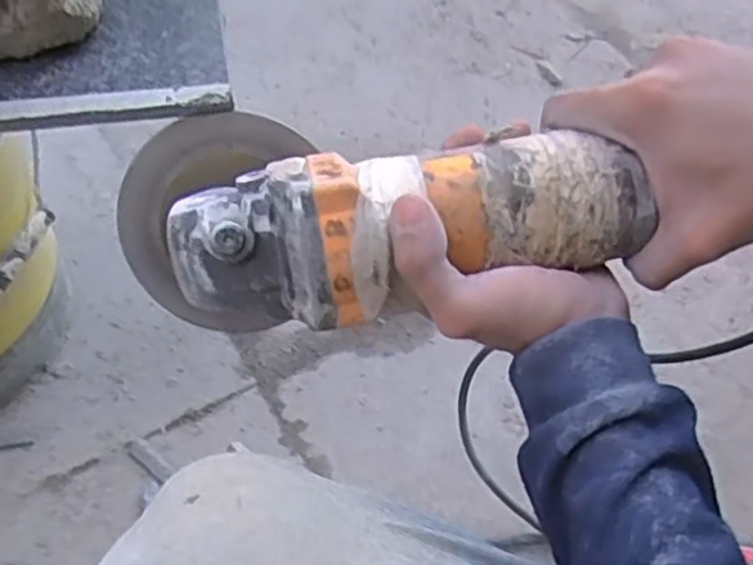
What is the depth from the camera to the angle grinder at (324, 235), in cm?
33.8
